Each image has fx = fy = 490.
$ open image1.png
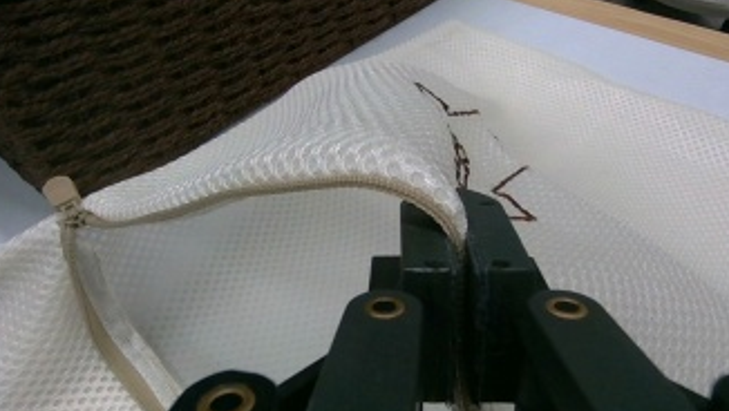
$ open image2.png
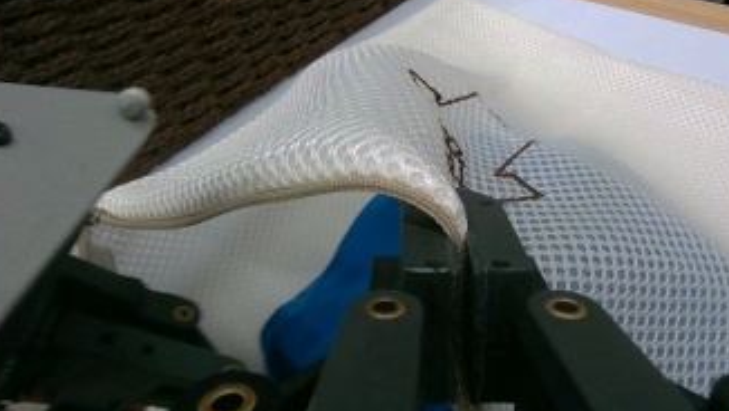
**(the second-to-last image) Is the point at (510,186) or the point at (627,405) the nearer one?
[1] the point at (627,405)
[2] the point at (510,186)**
[1]

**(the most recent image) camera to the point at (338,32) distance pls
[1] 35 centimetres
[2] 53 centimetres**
[1]

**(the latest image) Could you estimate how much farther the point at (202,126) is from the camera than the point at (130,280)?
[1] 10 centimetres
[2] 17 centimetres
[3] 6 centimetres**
[2]

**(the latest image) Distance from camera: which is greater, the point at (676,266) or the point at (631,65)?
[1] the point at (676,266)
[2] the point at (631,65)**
[2]

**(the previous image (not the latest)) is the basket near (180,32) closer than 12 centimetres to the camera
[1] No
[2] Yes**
[1]

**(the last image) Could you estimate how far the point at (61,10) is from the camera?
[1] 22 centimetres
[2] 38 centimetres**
[1]

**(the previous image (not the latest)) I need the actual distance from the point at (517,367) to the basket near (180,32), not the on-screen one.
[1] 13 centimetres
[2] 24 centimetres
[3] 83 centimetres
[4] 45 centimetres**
[2]

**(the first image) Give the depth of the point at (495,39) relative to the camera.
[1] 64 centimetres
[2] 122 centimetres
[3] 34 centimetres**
[3]

